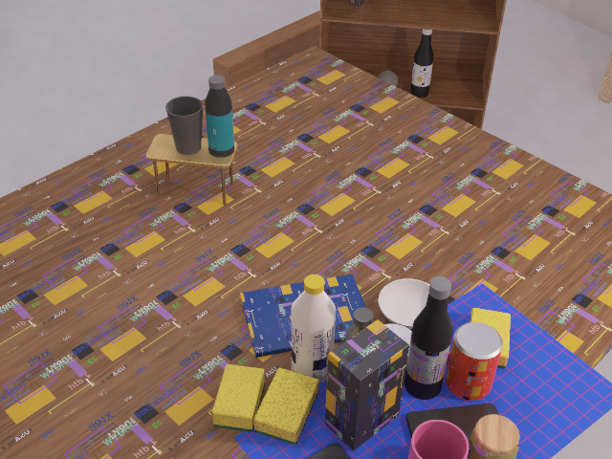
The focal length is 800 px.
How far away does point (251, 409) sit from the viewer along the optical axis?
119.9cm

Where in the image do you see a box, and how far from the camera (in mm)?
[365, 383], 1095 mm

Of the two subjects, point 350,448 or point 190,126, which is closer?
point 350,448

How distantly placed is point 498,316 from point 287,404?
1.313ft

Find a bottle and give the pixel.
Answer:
(429, 343)

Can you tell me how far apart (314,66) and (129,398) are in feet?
3.520

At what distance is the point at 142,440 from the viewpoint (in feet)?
3.939

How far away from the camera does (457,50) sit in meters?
2.636

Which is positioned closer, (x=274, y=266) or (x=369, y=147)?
(x=274, y=266)

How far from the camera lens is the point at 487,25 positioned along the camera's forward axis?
2.388 meters

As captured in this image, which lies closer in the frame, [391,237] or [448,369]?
[448,369]

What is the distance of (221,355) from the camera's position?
1.325 m

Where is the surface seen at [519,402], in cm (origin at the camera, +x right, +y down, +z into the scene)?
(33.8, 27.3, 126.1)

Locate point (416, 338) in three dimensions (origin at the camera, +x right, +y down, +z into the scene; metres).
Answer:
(0.164, 0.163, 1.187)

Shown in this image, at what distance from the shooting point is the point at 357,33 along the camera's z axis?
264.9 centimetres

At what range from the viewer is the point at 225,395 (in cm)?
121.8

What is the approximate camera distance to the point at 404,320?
1.381 m

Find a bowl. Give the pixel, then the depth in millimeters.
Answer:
(404, 300), 1417 millimeters

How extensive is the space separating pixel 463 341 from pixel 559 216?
1.693 feet

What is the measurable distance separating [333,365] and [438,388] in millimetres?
227
